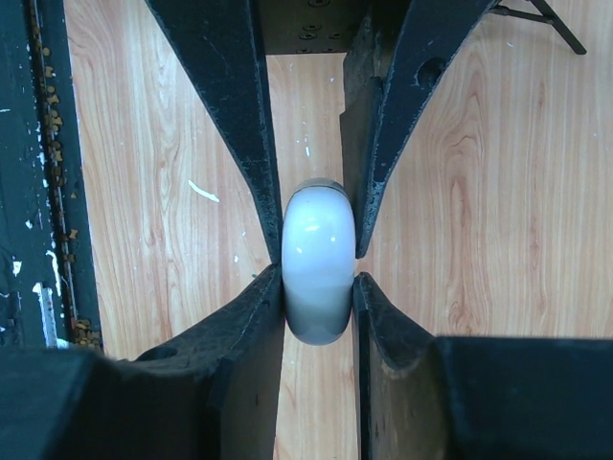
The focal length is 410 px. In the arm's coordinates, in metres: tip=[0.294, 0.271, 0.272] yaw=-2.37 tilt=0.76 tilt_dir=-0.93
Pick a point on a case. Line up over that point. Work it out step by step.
Case: at (317, 260)
Spot straight below the gripper: (319, 277)
Gap right in the image ≈ -0.002 m
Gap up in the image ≈ 0.013 m
Image right, in the arm's axes = (cos(yaw), sin(yaw)) = (cos(-2.37), sin(-2.37)) = (-0.717, -0.697)
Image up, in the arm's axes = (-sin(yaw), cos(yaw)) = (0.697, -0.717)
Move = gap right · image right + gap up · image up = -0.002 · (-0.717, -0.697) + 0.013 · (0.697, -0.717) = (0.010, -0.008) m
Target = tip + move = (0.294, 0.271) + (0.010, -0.008) = (0.304, 0.263) m
Distance to move = √(0.010² + (-0.008)²) = 0.013 m
Already lined up (within 0.02 m)? 0.013 < 0.02, so yes
